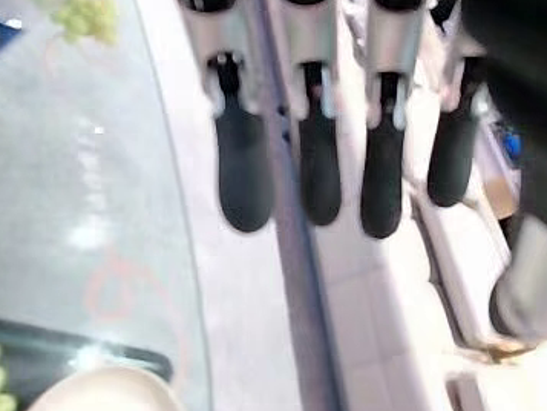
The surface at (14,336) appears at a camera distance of 19.7 inches.
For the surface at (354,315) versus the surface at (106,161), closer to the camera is the surface at (106,161).
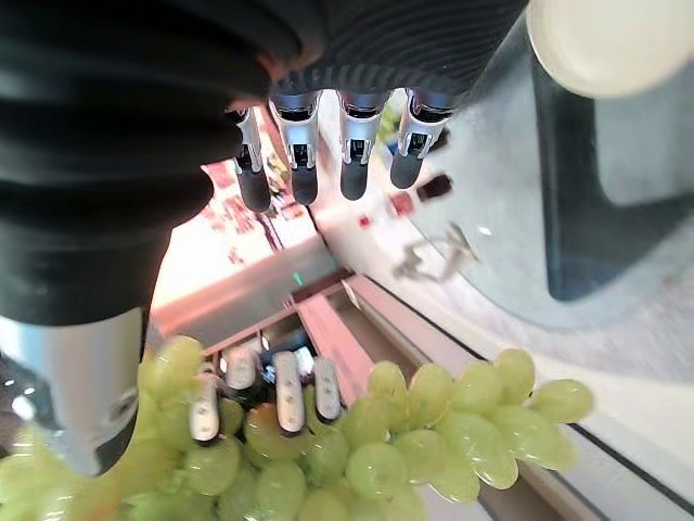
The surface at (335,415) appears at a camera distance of 5.0 inches.
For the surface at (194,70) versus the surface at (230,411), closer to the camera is the surface at (194,70).
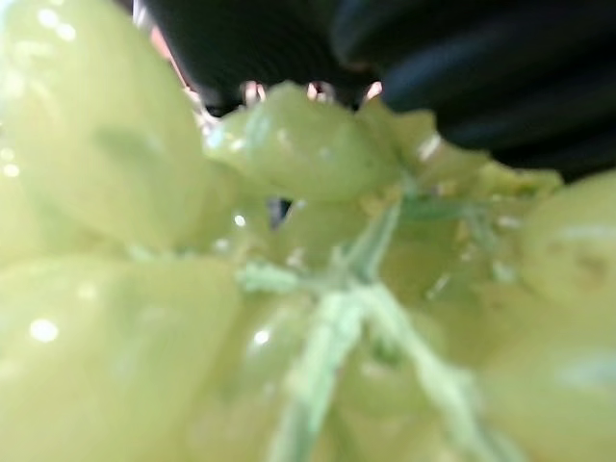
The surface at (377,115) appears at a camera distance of 2.8 inches.
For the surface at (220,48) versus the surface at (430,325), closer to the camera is the surface at (220,48).
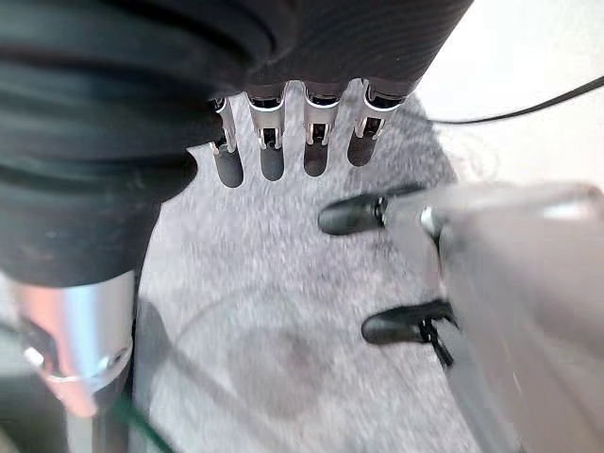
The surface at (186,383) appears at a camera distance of 28.4 inches.
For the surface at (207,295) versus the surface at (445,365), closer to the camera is the surface at (445,365).
